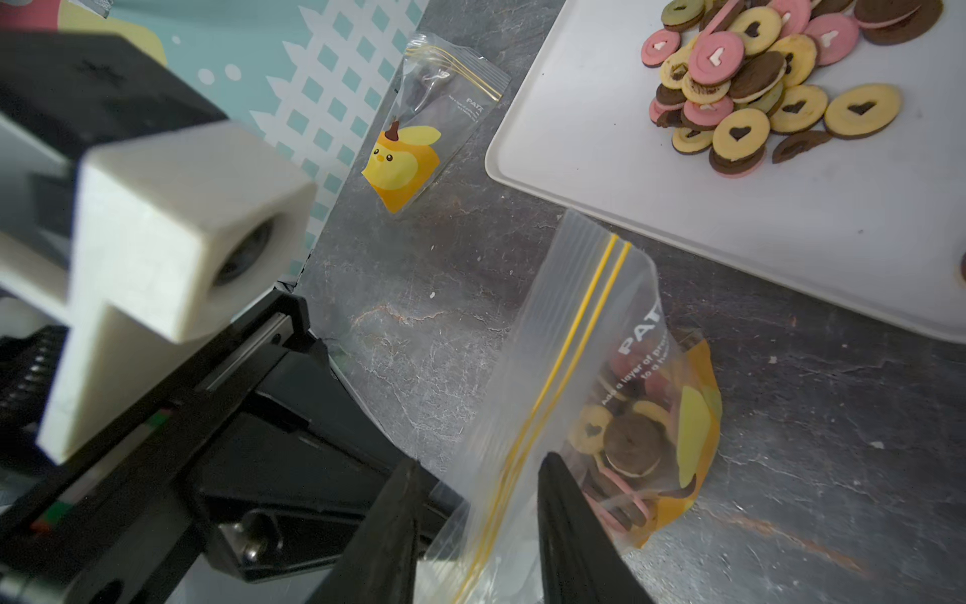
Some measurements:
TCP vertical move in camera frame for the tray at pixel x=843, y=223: up
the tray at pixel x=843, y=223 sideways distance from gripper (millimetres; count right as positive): 217
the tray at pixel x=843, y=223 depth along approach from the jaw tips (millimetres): 135
